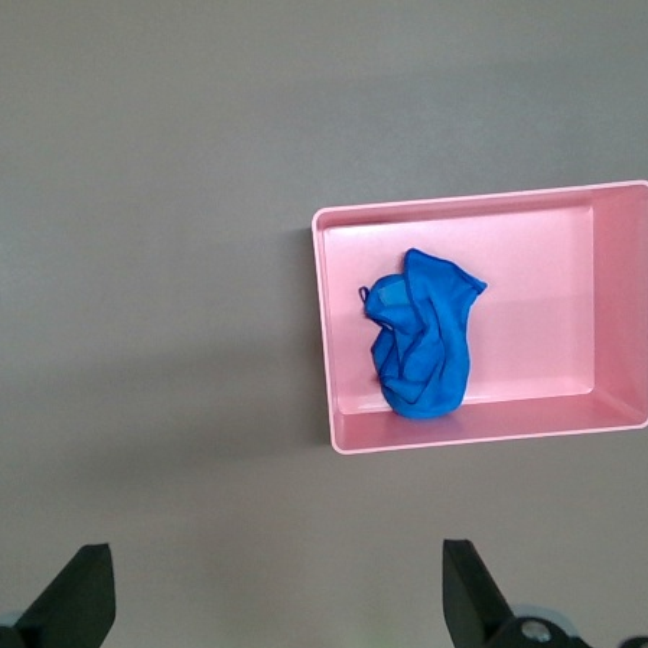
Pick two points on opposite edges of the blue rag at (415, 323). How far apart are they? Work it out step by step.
Real span: about 17.8 cm
Opposite edges: (398, 414), (429, 256)
Apparent span = sqrt((429 - 398)^2 + (414 - 256)^2) = 161 px
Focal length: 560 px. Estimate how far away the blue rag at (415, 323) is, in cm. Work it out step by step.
Distance from the camera = focal length * real span / apparent span = 560 * 17.8 / 161 = 61.9 cm
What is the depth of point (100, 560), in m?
0.141
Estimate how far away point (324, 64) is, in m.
0.585
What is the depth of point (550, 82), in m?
0.586
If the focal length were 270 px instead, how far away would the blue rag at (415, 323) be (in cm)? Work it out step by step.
Distance from the camera = focal length * real span / apparent span = 270 * 17.8 / 161 = 29.9 cm
